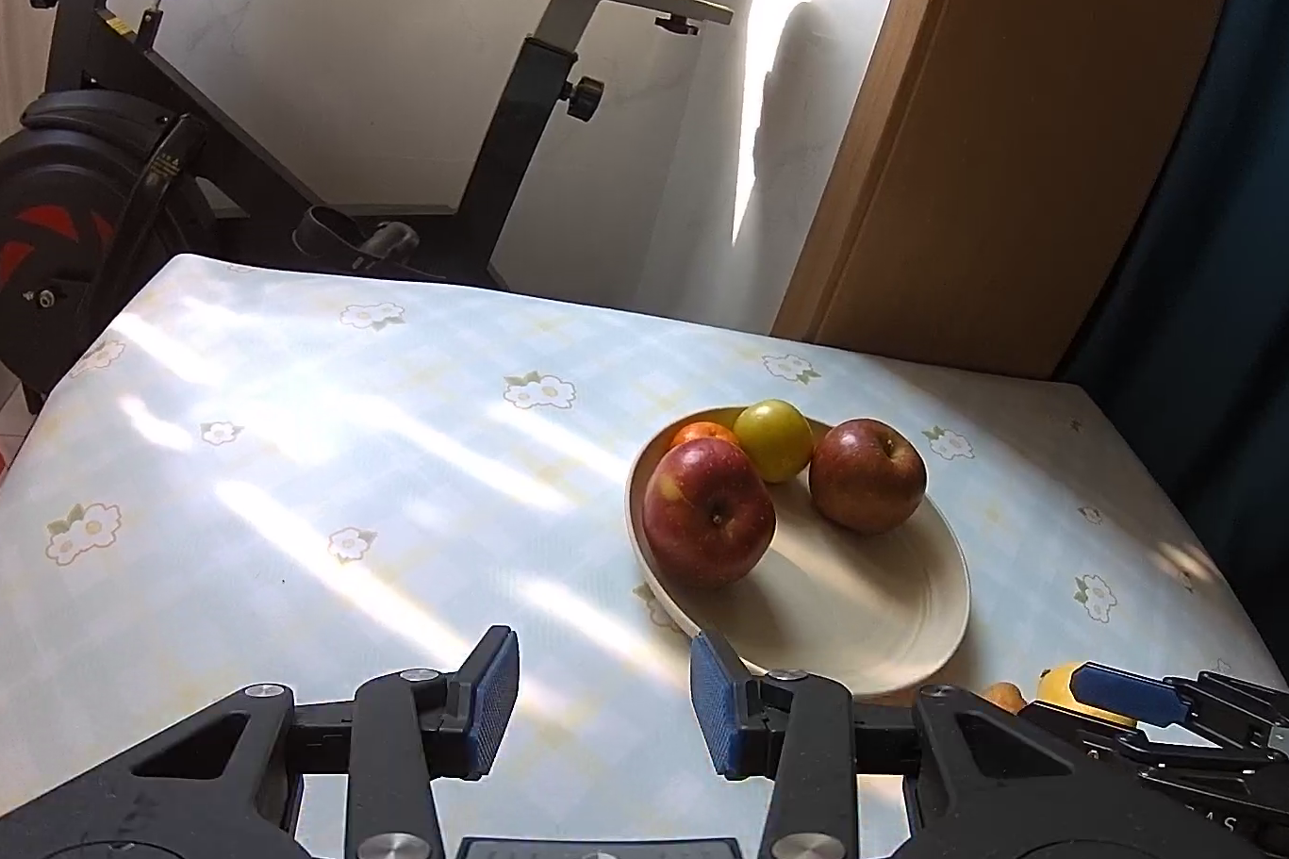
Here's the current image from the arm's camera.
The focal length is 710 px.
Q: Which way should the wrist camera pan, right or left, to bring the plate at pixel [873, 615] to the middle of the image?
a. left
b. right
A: b
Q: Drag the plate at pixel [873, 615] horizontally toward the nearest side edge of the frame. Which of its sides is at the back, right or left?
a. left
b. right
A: a
